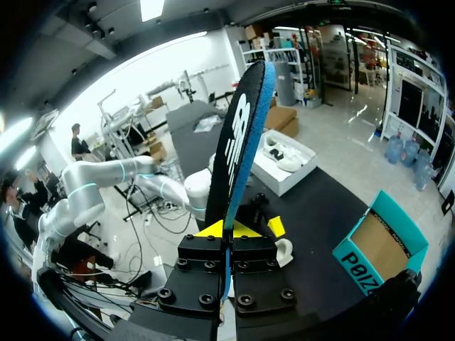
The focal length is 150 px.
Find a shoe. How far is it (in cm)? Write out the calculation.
Position in the image: (285, 155)
Opposite edges: (277, 164), (286, 146)
Size in the image = √((286 − 277)² + (164 − 146)²) = 20 px
True size ≈ 11.1 cm
Depth = focal length × true size / size in the image = 150 × 11.1 / 20 = 83.2 cm
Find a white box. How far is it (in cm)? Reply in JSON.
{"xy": [277, 182], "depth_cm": 63.3}
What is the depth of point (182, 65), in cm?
366.9
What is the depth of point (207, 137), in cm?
131.4
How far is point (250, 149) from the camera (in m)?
0.079
